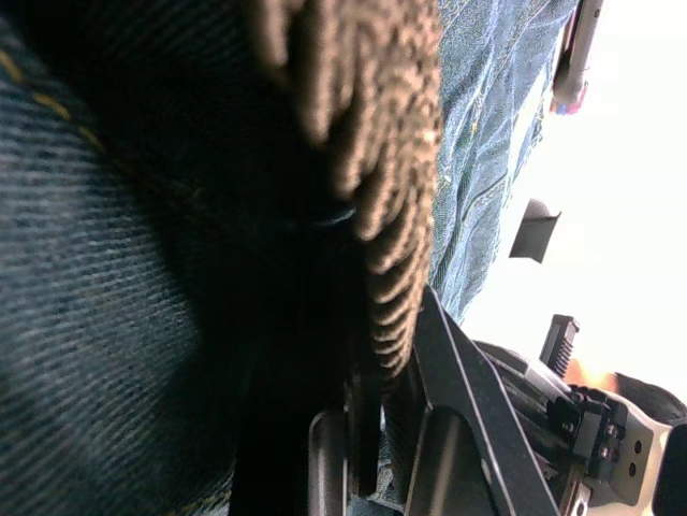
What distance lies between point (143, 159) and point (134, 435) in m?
0.041

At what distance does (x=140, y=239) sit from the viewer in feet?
0.197

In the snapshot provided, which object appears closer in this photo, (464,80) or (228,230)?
(228,230)

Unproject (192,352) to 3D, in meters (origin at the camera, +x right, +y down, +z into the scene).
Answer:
(-0.025, 0.016, 0.070)

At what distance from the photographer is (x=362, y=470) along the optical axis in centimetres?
6.5

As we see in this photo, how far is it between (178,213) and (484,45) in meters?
0.155

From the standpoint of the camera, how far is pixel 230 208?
70 millimetres

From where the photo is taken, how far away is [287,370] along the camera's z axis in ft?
0.200

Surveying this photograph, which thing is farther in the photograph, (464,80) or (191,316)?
(464,80)

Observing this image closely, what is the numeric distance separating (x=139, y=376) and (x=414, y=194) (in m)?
0.049

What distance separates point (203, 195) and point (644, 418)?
0.617 ft

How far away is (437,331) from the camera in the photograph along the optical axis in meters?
0.066

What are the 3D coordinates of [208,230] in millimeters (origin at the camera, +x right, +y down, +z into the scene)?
(-22, -4, 68)

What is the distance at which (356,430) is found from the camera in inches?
2.42

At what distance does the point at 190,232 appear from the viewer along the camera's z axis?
0.066 m

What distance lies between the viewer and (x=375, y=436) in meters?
0.064

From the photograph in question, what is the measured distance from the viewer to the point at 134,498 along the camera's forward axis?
0.064m

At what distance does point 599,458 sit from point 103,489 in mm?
177

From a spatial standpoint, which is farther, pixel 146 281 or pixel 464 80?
pixel 464 80

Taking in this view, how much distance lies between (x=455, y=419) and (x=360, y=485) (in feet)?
0.072

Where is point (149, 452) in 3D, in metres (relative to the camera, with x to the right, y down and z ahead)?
(-0.030, 0.030, 0.066)
